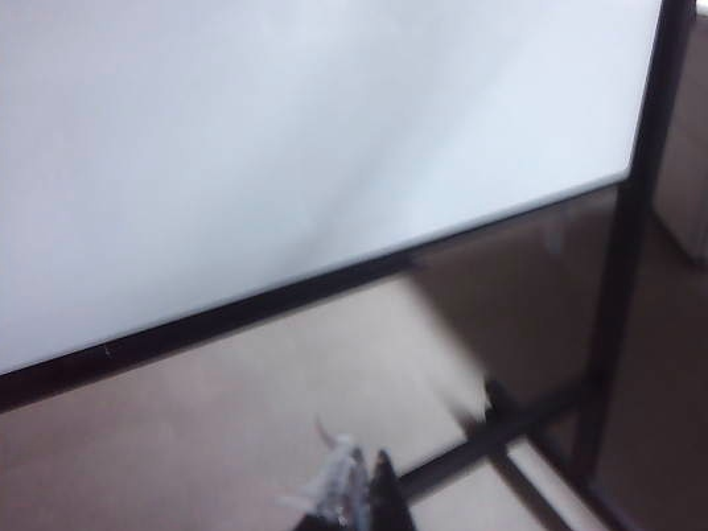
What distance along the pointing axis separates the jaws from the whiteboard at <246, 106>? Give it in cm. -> 37.8 centimeters
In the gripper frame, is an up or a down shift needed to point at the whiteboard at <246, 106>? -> down
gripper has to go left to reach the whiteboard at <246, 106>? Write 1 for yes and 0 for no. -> 1
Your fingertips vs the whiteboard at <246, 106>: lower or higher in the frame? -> lower
